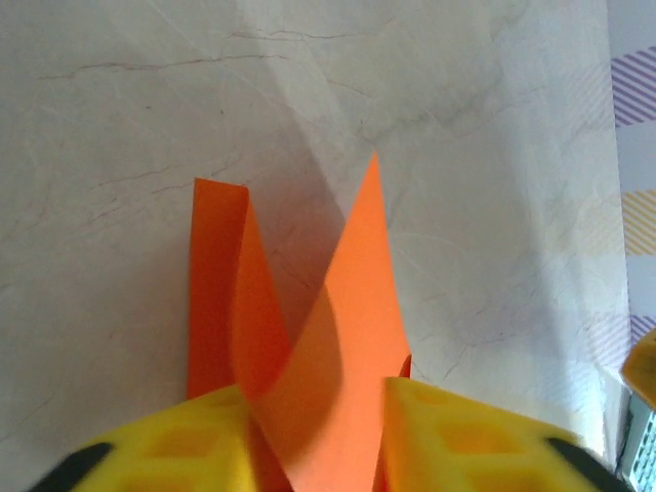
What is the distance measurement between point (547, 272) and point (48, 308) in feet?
1.032

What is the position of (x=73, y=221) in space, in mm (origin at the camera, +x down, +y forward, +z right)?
(-6, 91, -57)

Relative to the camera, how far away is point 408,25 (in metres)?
0.183

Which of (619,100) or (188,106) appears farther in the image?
(619,100)

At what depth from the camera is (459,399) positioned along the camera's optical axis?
7.9 centimetres

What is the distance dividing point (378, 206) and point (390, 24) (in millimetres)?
81

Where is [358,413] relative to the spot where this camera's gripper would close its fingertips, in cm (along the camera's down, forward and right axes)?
(1.8, 3.5, 1.1)

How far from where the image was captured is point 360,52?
0.523 feet

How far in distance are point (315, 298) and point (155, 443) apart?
0.081m

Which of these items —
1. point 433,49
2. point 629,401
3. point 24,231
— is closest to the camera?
point 24,231

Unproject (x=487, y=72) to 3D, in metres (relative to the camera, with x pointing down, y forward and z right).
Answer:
(-0.104, 0.238, 0.098)

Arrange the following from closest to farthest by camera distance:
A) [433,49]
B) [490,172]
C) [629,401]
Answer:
[433,49] < [490,172] < [629,401]

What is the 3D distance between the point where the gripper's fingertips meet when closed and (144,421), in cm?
4.0

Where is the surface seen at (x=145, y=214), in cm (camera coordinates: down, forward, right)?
(-0.8, 10.2, -4.5)

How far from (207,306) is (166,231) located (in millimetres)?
24

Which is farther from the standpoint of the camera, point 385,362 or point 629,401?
point 629,401

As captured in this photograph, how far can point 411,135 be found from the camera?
0.183m

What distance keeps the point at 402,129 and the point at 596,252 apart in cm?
32.9

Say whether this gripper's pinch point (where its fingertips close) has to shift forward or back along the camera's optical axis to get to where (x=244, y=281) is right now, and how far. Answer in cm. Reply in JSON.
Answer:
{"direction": "forward", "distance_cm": 2.7}

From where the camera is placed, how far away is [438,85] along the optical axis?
0.199 metres

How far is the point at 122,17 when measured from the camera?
9.9 cm

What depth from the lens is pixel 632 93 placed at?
0.507m

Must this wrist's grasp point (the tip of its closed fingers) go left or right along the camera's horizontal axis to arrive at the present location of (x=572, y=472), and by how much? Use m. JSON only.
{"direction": "right", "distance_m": 0.034}

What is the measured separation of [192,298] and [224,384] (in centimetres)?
2.7

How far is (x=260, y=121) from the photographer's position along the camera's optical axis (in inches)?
4.98

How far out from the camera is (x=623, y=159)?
526 millimetres

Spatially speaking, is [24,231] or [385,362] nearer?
[24,231]
